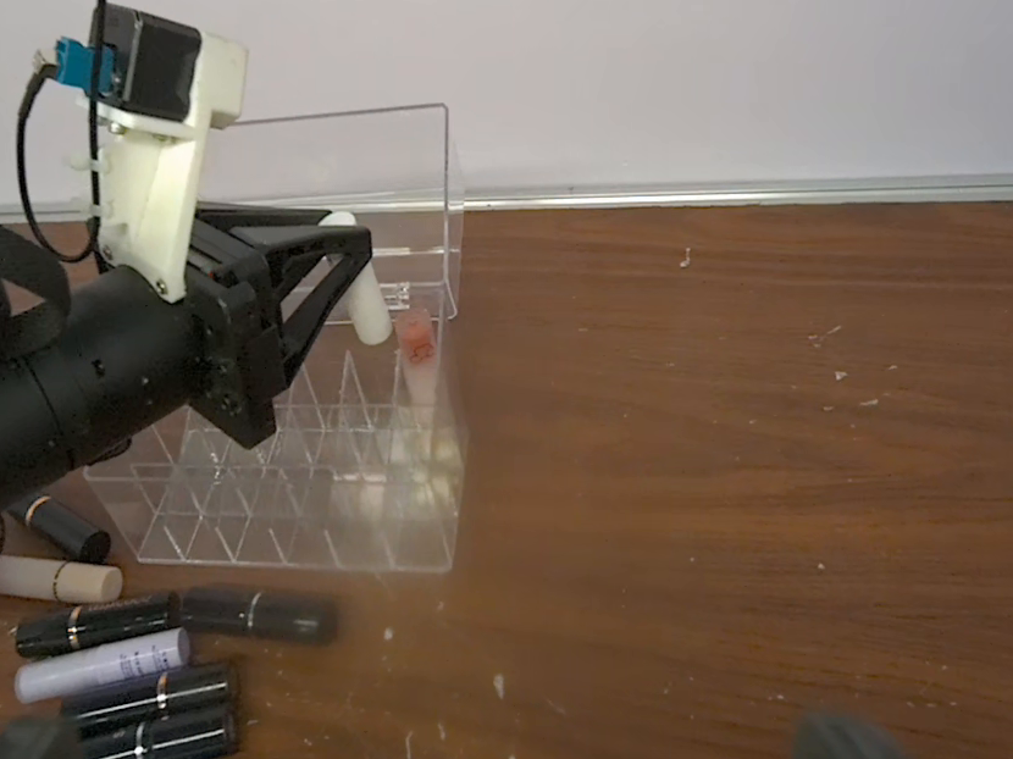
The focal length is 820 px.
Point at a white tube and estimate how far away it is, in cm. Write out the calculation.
Pixel: (143, 657)
Edges: (15, 687), (190, 646)
Span in the image = √((190 - 15)² + (687 - 646)²) = 180 px
Physical span ≈ 9.0 cm
Depth = focal length · physical span / span in the image = 820 · 9.0 / 180 = 41.0 cm
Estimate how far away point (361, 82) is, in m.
0.621
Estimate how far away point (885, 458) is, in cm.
43.7
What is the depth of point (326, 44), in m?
0.609
